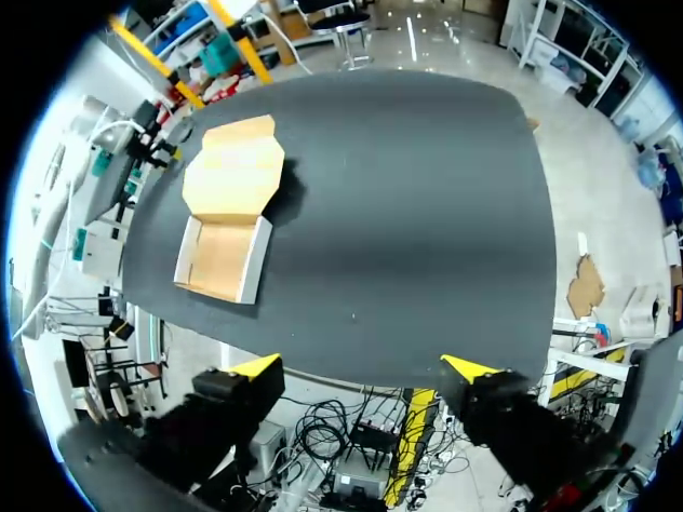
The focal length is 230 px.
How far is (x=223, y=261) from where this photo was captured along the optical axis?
0.399m

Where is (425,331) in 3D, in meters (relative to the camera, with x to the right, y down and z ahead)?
(0.121, 0.109, 0.301)

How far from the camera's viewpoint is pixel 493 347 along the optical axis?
10.63 inches

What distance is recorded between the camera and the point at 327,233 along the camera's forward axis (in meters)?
0.365

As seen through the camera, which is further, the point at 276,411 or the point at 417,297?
the point at 276,411

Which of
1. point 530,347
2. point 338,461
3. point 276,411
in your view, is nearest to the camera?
point 530,347

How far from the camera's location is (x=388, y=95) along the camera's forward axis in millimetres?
414

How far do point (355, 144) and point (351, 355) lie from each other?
37.2cm

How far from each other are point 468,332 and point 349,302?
0.615ft

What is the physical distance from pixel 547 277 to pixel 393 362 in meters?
0.306

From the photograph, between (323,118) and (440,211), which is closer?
(440,211)

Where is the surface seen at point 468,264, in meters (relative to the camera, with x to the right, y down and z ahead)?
(0.193, 0.010, 0.307)

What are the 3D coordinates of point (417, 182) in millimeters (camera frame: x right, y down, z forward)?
(126, -127, 353)

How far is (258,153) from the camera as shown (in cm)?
34.1

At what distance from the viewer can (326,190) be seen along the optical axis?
38.3 centimetres

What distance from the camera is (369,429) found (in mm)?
824

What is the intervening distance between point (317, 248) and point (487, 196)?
1.004 feet

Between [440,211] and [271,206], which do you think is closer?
[440,211]

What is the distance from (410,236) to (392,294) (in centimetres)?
9.3

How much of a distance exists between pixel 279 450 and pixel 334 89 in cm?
144.6

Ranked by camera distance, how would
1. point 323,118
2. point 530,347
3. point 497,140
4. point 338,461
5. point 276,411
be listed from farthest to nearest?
point 276,411 > point 338,461 > point 323,118 > point 497,140 > point 530,347

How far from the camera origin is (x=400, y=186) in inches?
14.05

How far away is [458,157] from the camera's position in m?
0.347
